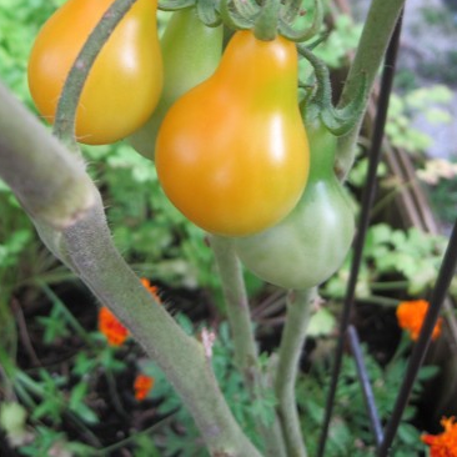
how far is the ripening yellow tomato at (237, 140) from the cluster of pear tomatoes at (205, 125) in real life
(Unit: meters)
0.008 m.
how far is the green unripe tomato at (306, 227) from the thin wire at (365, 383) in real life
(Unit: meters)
0.179 m.
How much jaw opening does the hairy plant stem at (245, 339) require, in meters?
0.006 m.
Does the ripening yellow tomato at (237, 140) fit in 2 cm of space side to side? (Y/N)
N.
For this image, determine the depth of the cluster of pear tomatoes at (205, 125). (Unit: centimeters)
26.0 cm.
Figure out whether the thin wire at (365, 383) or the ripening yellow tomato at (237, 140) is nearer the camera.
The ripening yellow tomato.
